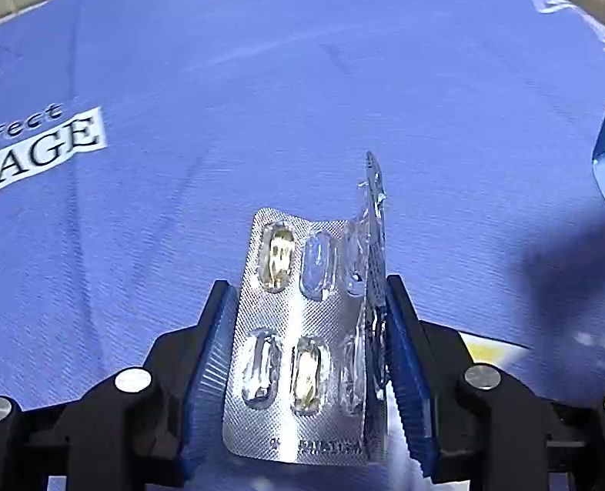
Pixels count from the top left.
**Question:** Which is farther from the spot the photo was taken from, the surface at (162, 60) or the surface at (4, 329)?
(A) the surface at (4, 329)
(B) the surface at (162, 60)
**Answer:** B

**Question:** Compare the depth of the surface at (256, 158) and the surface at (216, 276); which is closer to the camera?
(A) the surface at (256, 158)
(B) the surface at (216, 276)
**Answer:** B

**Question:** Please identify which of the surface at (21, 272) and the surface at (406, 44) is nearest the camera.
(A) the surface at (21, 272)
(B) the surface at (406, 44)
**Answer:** A

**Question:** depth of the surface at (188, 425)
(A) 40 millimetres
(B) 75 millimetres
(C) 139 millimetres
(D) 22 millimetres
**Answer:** B

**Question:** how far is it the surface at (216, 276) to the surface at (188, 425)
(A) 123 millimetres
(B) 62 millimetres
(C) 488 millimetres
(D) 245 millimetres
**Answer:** A

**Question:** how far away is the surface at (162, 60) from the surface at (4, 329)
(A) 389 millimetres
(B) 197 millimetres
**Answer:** B

